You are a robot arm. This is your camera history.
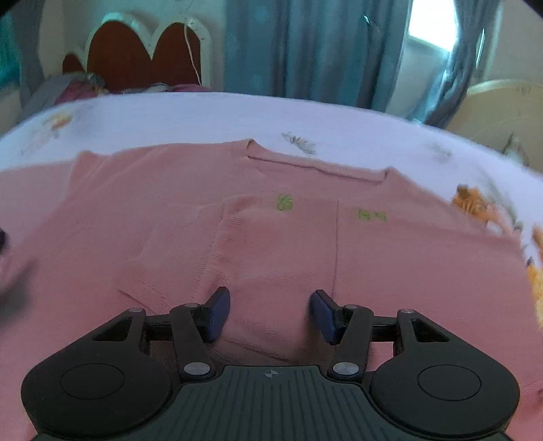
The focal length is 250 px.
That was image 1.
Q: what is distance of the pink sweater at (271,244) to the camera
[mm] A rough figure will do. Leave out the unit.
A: 183
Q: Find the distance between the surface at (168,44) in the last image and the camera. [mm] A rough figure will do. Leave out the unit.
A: 1039
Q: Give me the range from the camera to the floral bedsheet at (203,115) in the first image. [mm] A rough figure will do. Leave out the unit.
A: 354
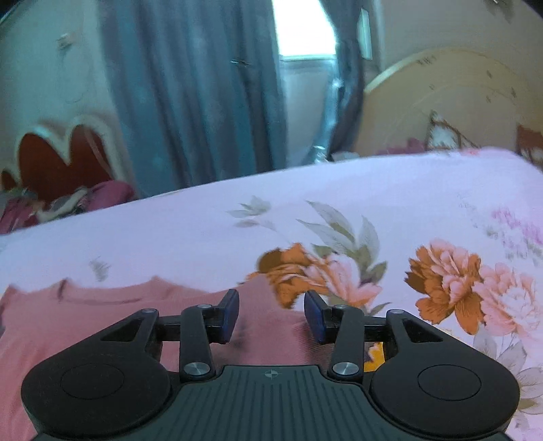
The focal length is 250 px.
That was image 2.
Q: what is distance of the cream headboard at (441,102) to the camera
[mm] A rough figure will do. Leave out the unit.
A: 953
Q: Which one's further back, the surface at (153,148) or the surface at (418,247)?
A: surface at (153,148)
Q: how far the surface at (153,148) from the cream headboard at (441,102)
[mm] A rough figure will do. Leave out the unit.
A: 1494
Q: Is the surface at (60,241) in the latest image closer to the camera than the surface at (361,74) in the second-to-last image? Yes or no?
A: yes
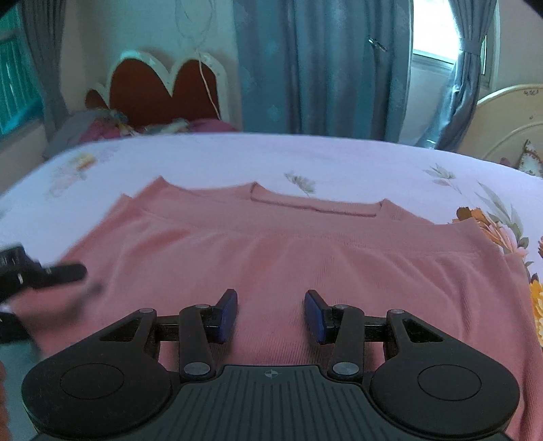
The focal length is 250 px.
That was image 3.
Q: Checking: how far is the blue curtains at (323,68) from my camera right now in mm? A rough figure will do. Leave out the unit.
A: 997
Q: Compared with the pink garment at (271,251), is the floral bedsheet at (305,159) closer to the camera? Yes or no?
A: no
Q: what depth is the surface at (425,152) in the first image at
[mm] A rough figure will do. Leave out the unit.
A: 309
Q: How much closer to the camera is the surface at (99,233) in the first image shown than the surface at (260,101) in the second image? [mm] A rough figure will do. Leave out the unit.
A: 822
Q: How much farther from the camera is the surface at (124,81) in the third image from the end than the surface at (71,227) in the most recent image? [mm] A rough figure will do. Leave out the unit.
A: 922
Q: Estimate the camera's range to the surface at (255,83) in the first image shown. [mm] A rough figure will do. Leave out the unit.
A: 1099
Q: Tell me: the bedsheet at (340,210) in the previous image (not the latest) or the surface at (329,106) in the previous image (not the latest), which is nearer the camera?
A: bedsheet at (340,210) in the previous image (not the latest)
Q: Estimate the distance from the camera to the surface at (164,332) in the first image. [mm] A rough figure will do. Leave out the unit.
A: 85
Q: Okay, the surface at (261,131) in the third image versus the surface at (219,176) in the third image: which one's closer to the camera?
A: surface at (219,176) in the third image
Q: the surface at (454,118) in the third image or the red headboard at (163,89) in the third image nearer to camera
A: surface at (454,118) in the third image
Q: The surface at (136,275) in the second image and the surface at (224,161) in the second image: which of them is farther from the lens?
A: surface at (224,161) in the second image
